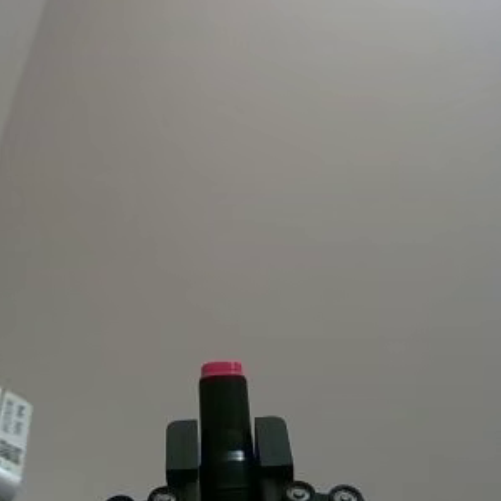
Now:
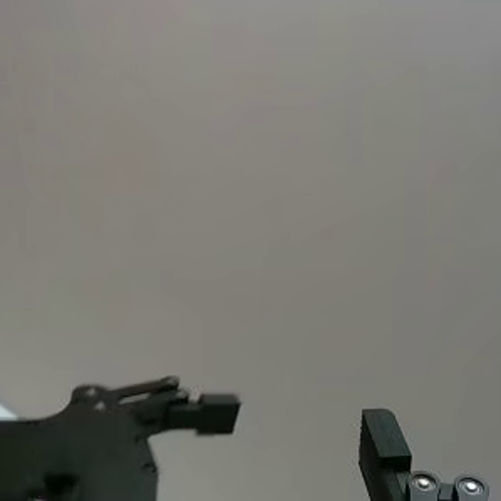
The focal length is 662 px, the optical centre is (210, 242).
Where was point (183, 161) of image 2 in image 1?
[232, 333]
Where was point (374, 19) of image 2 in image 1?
[438, 223]
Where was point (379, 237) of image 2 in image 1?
[434, 452]
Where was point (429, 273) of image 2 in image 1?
out of view
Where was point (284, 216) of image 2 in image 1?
[332, 411]
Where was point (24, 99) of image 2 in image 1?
[78, 242]
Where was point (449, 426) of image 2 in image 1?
out of view
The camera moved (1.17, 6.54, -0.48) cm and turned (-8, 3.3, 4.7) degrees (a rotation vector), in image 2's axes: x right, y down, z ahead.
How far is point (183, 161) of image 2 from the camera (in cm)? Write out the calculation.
Same point in image 1: (232, 333)
Lens distortion: small
Without the rotation = (232, 333) rotated by (8, -3.3, -4.7) degrees = (197, 240)
Parallax in y = 240 − 161 = 79 px
Pixels from centre = 240 − 242 = -2 px
Depth = (focal length × move down − pixels from centre × move ahead) ÷ parallax = (662 × 6.54 − (-2) × (-0.48)) ÷ 79 = (4329.48 − 0.96) ÷ 79 = 4328.52 ÷ 79 = 54.8 cm
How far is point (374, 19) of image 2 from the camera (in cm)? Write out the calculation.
Same point in image 1: (438, 223)
Lens distortion: small
Without the rotation = (438, 223) rotated by (8, -3.3, -4.7) degrees = (393, 114)
Parallax in y = 114 − 19 = 95 px
Pixels from centre = 114 − 242 = -128 px
Depth = (focal length × move down − pixels from centre × move ahead) ÷ parallax = (662 × 6.54 − (-128) × (-0.48)) ÷ 95 = (4329.48 − 61.44) ÷ 95 = 4268.04 ÷ 95 = 44.9 cm
